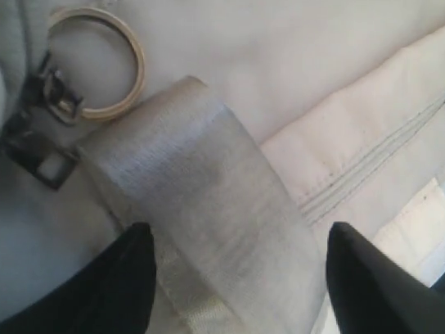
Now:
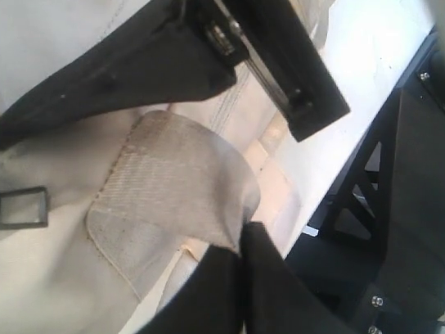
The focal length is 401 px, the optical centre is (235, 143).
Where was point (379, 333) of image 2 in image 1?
out of view
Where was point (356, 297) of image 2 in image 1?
out of view
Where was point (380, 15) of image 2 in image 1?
out of view
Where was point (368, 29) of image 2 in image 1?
out of view
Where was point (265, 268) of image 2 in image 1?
on the gripper
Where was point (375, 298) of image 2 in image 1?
out of view
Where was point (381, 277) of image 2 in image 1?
out of view
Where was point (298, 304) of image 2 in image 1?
on the gripper
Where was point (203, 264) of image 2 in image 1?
on the gripper
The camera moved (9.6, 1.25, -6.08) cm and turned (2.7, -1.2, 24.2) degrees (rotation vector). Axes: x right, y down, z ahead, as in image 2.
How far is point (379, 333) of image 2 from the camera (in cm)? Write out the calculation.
Same point in image 1: out of view, so can't triangulate
Depth ≈ 32.4 cm
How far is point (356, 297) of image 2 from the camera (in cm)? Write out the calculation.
Same point in image 1: out of view, so can't triangulate
Depth ≈ 34.9 cm
